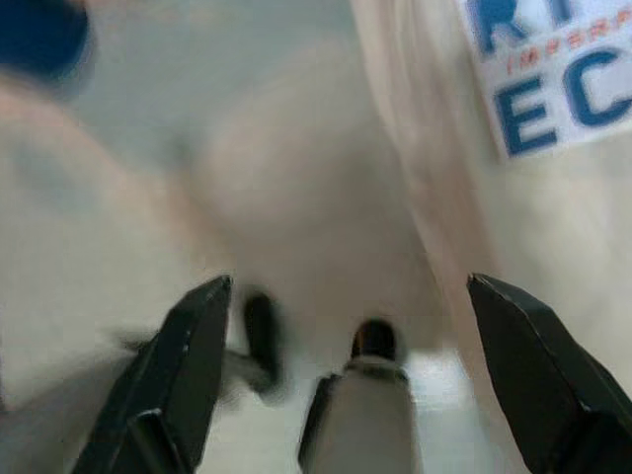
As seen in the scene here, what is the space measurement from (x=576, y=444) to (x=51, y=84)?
1.136 meters

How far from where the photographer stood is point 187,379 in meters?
0.075

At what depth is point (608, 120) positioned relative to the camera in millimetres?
164

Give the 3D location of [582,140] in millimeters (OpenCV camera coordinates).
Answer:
(113, -38, 167)

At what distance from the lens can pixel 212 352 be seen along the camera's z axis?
9.4 centimetres

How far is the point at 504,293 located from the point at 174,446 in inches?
3.08

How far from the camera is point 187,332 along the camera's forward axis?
80 mm

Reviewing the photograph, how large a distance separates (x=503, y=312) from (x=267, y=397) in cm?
64.9

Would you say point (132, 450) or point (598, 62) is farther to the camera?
point (598, 62)

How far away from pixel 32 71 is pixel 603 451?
1.133 m

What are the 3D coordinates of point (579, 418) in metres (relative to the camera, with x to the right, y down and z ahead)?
(0.045, 0.032, 0.067)

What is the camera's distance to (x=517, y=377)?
0.086 m

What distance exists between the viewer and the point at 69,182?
891 mm

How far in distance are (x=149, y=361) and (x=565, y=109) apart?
7.25 inches

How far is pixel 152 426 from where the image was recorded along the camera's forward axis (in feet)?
0.217

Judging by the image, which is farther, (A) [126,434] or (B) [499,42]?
(B) [499,42]

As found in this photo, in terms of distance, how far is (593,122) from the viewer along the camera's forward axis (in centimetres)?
16.6

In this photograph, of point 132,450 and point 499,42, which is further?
point 499,42

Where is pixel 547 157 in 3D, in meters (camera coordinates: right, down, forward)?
(0.101, -0.032, 0.171)

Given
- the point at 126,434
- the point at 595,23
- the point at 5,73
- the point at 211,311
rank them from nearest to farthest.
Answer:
the point at 126,434 < the point at 211,311 < the point at 595,23 < the point at 5,73

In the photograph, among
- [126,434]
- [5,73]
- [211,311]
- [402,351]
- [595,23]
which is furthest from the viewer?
[5,73]

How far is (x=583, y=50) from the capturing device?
166 mm

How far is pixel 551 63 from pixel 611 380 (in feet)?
0.487
